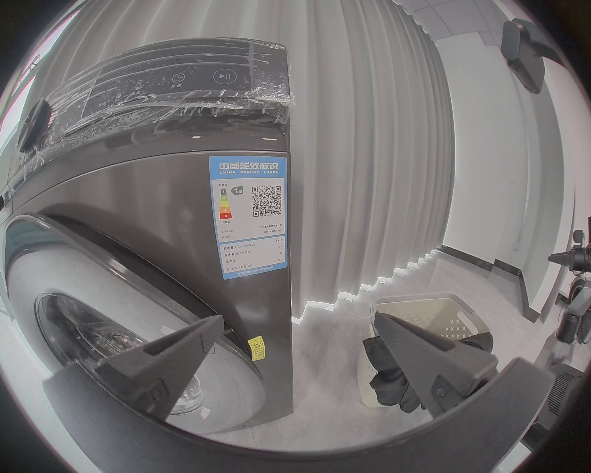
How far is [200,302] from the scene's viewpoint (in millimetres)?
133

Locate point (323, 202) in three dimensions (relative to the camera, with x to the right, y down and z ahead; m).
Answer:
(0.129, -0.158, 0.728)

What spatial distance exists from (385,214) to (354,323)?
657 mm

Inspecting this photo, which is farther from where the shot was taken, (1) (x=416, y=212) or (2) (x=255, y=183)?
(1) (x=416, y=212)

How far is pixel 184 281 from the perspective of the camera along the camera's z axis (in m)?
0.126

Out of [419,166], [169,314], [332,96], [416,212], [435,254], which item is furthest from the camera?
[435,254]

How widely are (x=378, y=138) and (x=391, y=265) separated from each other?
88.3 cm

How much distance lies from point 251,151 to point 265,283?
0.128m

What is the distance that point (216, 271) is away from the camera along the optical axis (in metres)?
0.137

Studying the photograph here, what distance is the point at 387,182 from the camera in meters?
0.830

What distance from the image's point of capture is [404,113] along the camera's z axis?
0.739 metres

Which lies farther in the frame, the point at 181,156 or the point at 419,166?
the point at 419,166

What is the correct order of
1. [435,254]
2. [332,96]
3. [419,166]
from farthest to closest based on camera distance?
1. [435,254]
2. [419,166]
3. [332,96]

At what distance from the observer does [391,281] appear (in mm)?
1113

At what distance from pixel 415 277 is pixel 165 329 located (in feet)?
5.068

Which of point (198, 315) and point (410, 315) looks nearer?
point (198, 315)

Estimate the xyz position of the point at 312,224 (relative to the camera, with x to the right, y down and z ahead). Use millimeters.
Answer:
(81, -57, 758)

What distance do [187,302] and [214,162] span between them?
11.5 cm

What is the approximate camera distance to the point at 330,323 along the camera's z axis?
0.782 m

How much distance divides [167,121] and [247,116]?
63mm

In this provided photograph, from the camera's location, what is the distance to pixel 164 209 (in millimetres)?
104

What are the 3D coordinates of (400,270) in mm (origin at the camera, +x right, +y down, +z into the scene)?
(923, 300, 1239)

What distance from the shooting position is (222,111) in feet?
0.314
